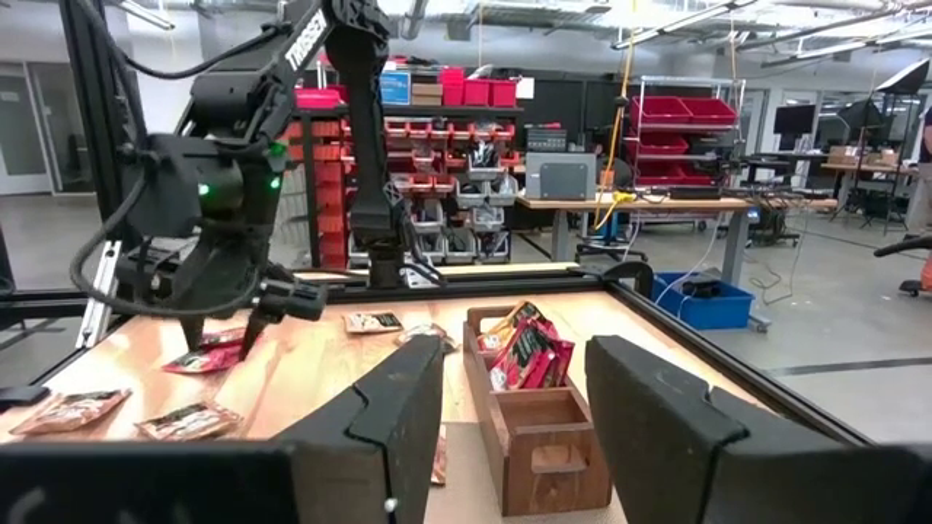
[INFO] end effector lateral offset to the wooden tray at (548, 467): Right 46 mm
[INFO] gripper advance to level with the wooden tray: 164 mm
